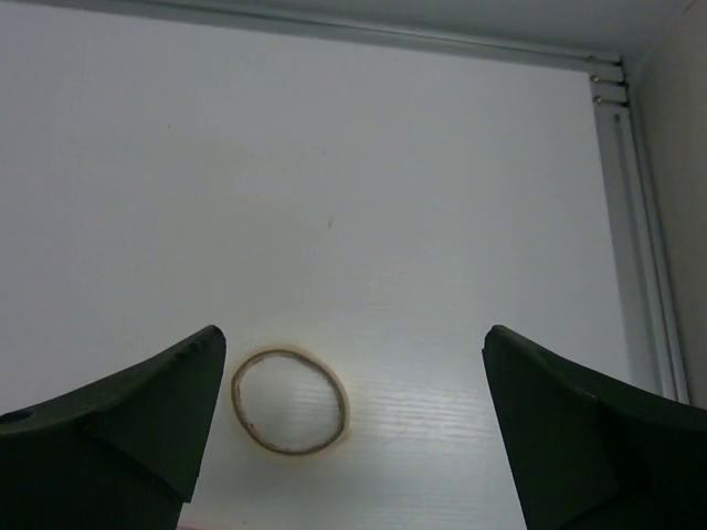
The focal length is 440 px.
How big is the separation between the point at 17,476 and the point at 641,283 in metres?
0.475

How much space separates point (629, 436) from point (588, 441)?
0.014 metres

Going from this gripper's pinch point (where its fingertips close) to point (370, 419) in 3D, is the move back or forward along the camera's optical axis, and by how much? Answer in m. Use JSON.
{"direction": "forward", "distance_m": 0.189}

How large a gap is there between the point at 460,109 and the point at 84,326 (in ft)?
1.304

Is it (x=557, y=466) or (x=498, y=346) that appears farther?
(x=498, y=346)

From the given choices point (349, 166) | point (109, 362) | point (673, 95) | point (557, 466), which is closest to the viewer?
point (557, 466)

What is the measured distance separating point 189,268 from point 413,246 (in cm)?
19.4

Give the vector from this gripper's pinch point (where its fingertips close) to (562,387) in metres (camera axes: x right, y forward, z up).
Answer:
(0.045, -0.057, -0.002)

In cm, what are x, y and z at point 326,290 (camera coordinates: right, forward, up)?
(-2.7, 36.8, -1.9)

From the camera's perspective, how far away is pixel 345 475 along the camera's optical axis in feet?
1.057

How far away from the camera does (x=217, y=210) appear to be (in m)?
0.384

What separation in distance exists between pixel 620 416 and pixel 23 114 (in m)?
0.512

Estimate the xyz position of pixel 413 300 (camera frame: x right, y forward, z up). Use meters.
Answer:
(0.047, 0.372, -0.028)

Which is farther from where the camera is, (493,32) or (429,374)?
(493,32)

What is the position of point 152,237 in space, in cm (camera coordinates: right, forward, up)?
(-17.7, 37.1, 2.6)

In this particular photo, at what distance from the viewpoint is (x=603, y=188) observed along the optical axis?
430 mm

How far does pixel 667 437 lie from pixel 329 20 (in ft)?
1.687

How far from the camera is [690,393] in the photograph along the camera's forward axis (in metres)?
0.386

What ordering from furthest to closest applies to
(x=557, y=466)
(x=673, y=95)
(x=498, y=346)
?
(x=673, y=95) → (x=498, y=346) → (x=557, y=466)

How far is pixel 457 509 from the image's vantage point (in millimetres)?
321

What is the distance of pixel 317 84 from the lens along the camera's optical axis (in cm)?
43.9

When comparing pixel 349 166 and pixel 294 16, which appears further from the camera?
pixel 294 16

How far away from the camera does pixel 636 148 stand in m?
0.464

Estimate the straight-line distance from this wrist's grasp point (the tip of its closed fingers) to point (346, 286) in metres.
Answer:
0.222

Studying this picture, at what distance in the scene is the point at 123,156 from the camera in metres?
0.394

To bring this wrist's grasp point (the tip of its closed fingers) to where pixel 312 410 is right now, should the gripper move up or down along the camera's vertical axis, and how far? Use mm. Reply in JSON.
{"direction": "down", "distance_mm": 87}

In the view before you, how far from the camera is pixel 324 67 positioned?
17.59 inches
